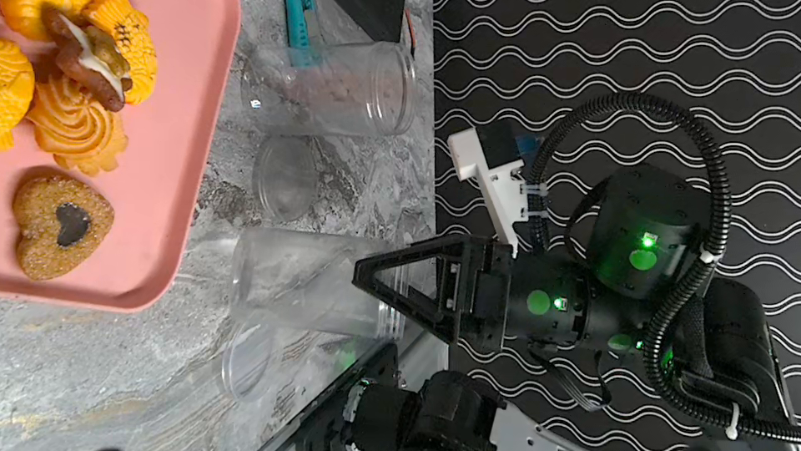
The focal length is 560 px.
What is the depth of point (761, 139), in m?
0.679
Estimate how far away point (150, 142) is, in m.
0.341
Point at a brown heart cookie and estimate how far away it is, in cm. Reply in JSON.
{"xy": [61, 212], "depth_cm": 28.4}
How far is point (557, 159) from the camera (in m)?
0.784
